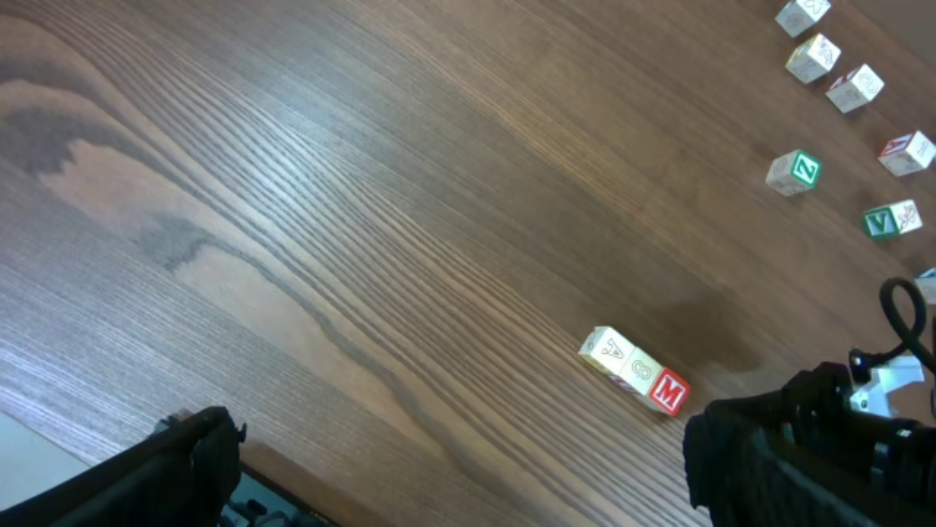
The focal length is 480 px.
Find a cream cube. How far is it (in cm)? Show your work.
Pixel: (810, 63)
Edges: (800, 46), (826, 72)
Span in the image = √((826 - 800)² + (72 - 46)²) = 37 px
Actual span ≈ 3.8 cm
Depth = focal length × actual span / span in the image = 480 × 3.8 / 37 = 49.3 cm
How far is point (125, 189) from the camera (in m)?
0.371
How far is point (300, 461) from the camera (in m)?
0.367
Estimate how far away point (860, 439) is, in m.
0.303
